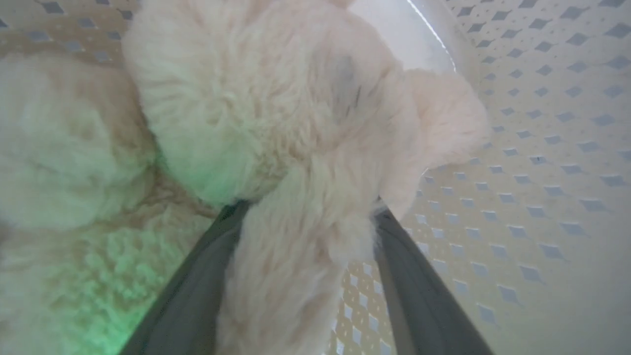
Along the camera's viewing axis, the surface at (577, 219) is 93 millimetres out.
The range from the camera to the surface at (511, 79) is 141 millimetres.
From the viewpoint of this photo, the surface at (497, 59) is 146 millimetres away.
